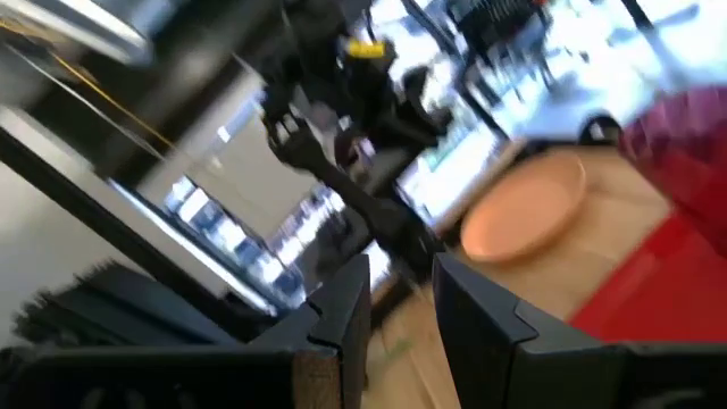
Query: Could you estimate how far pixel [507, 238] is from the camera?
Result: 0.678 m
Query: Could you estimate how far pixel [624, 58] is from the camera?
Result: 2.684 m
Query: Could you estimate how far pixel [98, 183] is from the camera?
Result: 3.165 m
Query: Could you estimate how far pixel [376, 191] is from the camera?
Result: 1.157 m
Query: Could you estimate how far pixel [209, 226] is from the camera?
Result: 3.432 m
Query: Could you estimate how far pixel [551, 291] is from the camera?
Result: 0.511 m
